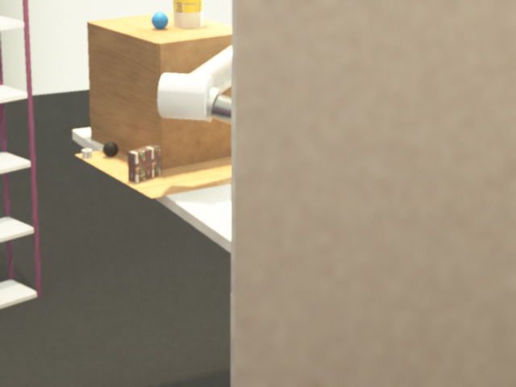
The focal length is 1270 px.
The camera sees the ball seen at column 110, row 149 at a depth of 324 cm.
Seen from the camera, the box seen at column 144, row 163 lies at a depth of 307 cm.
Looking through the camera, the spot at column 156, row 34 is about 318 cm away.
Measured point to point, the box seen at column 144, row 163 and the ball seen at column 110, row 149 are 21 cm apart.
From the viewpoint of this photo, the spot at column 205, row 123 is 321 cm away.
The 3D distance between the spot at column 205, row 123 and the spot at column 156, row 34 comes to 26 cm.
